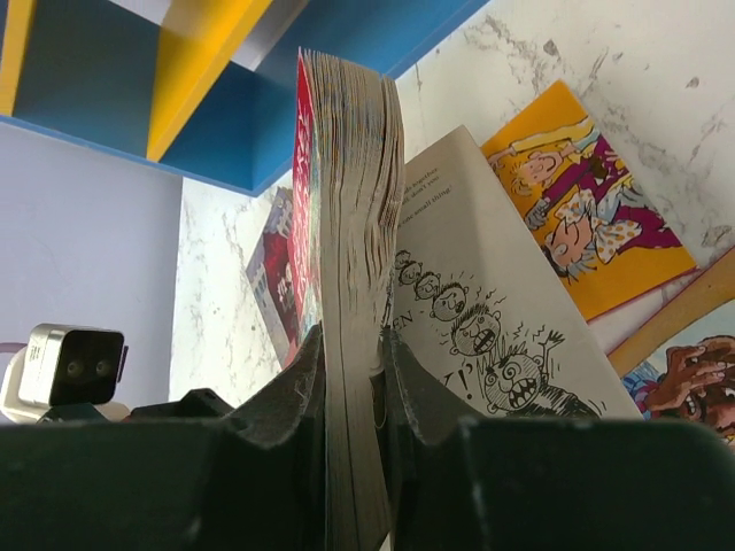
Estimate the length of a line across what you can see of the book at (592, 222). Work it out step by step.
Actual size ≈ 12.6 cm
Edge pixels: (517, 116), (642, 293)
Size in pixels = √((642 − 517)² + (293 − 116)²) = 217 px
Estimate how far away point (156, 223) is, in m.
0.85
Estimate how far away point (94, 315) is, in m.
0.73
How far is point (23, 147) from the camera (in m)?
0.73
